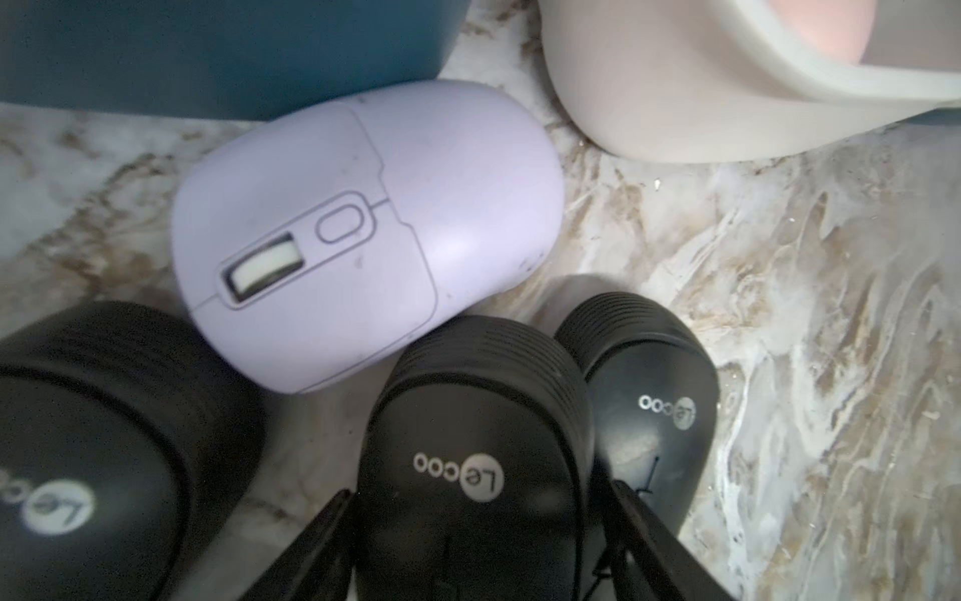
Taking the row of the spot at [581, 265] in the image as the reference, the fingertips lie below it.
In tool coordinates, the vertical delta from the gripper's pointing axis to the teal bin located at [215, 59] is 10.0 centimetres up.
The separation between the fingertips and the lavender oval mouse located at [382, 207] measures 7.8 centimetres.
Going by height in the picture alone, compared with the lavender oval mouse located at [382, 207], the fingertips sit lower.
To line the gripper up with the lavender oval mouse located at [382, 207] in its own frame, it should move 2.0 centimetres to the left and 7.4 centimetres up.
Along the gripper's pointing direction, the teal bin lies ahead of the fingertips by 2.0 centimetres.
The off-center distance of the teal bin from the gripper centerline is 5.3 centimetres to the left.
